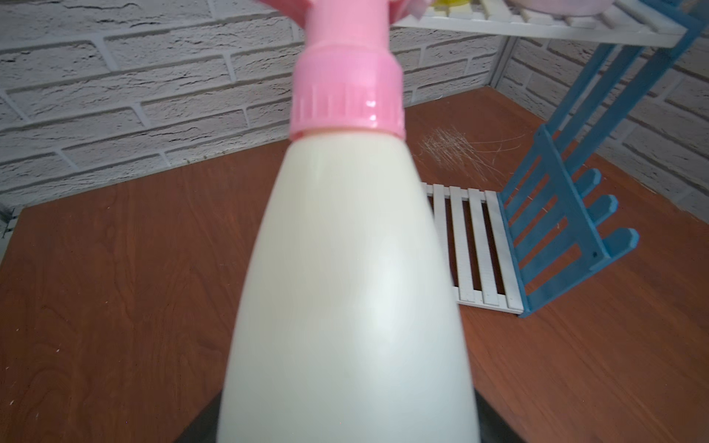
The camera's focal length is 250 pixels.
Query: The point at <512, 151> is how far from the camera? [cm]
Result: 54.2 centimeters.
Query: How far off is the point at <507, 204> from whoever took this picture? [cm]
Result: 43.0 centimeters.
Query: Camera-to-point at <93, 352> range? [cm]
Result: 31.1 centimeters.
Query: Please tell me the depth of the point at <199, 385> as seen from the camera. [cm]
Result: 29.2 centimeters.
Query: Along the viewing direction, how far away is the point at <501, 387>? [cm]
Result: 29.2 centimeters.
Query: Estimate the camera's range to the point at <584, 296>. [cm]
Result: 35.3 centimeters.
